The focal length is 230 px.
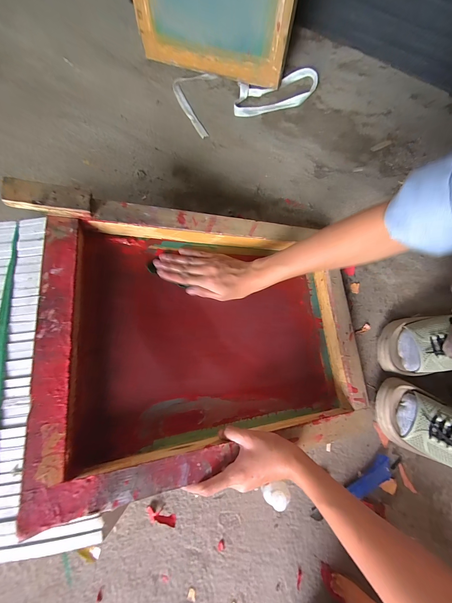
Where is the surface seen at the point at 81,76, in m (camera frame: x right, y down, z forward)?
(-0.382, -0.600, 0.649)

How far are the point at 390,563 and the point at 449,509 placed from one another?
350mm

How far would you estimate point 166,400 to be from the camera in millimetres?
331

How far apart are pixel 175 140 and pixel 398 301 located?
627 millimetres

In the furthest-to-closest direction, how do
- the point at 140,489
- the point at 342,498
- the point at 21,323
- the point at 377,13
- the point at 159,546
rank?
the point at 377,13
the point at 159,546
the point at 21,323
the point at 140,489
the point at 342,498

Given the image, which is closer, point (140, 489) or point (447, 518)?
point (140, 489)

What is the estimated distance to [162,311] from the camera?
363 millimetres

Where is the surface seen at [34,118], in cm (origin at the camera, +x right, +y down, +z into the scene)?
(-47.6, -45.7, 61.3)

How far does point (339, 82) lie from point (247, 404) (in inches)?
32.87

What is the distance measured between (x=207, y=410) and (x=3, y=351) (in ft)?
0.927

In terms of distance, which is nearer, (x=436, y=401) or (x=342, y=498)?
(x=342, y=498)

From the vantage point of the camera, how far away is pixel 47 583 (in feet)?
1.204

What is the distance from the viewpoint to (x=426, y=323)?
0.419 meters

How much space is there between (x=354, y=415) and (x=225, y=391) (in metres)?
0.220

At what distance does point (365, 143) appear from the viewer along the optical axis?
57.8cm

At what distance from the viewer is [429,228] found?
0.227 meters

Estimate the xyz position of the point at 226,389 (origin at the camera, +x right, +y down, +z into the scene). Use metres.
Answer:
(0.003, 0.136, 0.361)

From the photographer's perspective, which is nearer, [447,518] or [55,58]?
[447,518]

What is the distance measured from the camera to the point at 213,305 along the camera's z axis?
1.266 feet

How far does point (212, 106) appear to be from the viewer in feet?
1.989

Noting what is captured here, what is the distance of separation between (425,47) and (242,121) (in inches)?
19.49

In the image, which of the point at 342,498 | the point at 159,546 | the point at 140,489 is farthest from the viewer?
the point at 159,546

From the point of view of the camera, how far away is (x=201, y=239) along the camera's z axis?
0.397 metres
